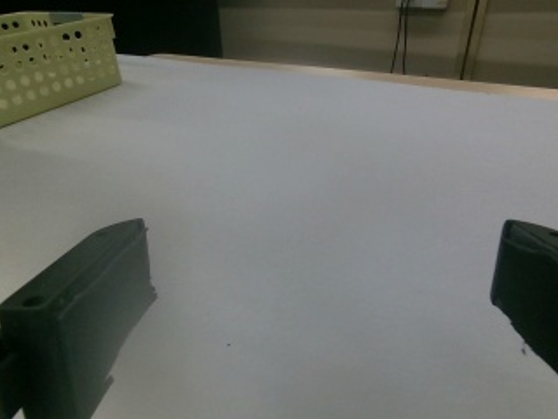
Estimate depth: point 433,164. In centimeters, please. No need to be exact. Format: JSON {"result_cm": 28}
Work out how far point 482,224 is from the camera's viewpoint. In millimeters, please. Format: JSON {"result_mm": 220}
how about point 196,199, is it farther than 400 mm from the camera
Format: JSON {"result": false}
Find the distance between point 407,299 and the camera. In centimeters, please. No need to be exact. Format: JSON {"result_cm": 18}
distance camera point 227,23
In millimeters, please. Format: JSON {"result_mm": 1658}
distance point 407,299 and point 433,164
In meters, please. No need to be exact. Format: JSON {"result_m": 0.13}
